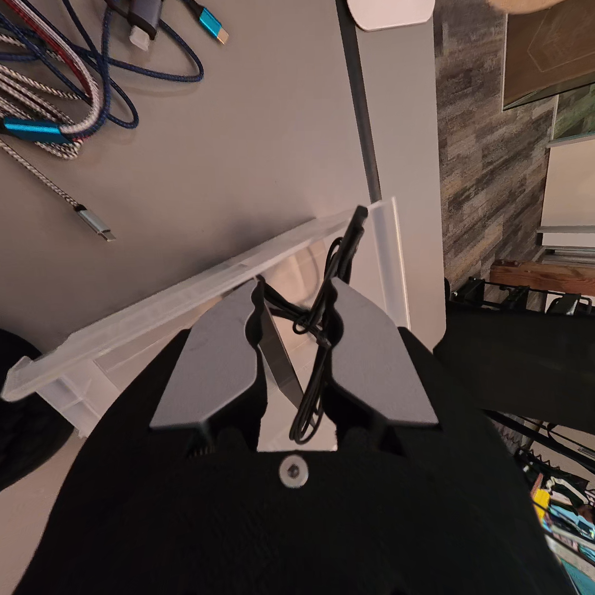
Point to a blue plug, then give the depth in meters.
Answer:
(212, 24), 0.196 meters

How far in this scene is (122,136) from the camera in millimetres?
187

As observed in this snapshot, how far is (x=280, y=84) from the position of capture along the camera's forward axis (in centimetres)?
24.4

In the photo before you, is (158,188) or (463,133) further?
(463,133)

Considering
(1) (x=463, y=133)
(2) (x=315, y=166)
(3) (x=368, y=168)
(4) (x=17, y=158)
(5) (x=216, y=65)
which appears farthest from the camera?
(1) (x=463, y=133)

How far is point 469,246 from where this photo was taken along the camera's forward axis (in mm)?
2138

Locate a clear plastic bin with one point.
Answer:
(193, 289)

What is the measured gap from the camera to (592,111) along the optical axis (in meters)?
3.232

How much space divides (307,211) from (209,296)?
0.187 metres

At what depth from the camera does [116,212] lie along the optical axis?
7.69 inches

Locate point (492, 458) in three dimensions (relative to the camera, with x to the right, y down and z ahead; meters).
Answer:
(0.044, 0.036, 0.056)

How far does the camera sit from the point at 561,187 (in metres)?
2.816

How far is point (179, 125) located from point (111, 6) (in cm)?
6.9

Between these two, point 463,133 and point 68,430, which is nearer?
point 68,430

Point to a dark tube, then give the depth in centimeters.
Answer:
[360, 96], 30.0 centimeters

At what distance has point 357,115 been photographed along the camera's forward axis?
0.303 metres

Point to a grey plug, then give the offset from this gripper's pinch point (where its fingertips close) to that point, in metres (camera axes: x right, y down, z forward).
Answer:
(141,29), offset (-0.105, -0.176, 0.025)

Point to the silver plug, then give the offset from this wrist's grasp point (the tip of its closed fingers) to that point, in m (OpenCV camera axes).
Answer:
[96,225], offset (-0.140, -0.044, 0.030)

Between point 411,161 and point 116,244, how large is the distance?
0.401 m

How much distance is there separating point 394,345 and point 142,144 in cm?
23.3

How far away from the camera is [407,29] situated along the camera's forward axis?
1.035ft

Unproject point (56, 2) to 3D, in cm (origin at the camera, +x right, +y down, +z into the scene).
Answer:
(-14.9, -18.2, 15.4)
